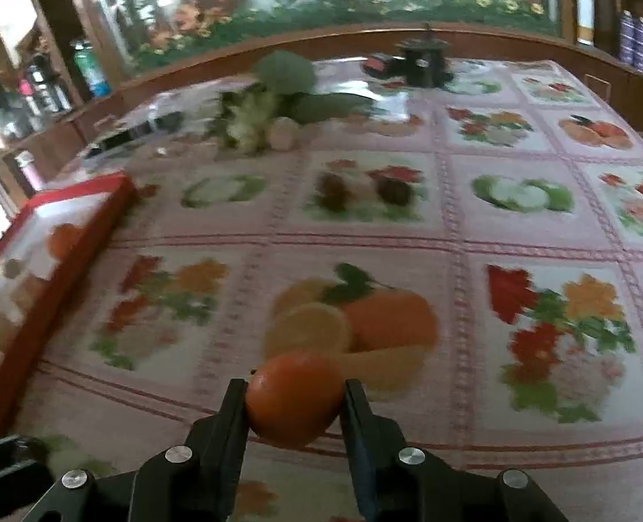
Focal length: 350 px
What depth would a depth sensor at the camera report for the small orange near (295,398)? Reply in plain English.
From the lens, the small orange near (295,398) is about 96 mm away.
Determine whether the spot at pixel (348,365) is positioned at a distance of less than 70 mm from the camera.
no
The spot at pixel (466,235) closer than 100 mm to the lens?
no
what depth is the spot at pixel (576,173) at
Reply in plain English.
By my estimate, the spot at pixel (576,173) is 232 mm from the camera.
